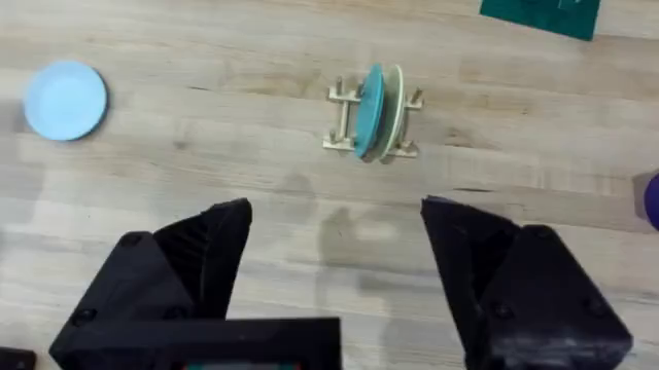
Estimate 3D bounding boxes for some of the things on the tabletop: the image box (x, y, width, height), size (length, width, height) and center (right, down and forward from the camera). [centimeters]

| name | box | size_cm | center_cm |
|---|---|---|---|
| light blue plate | [354, 64, 30, 94] | [10.8, 2.4, 11.7] | [4.7, -8.5, 46.2] |

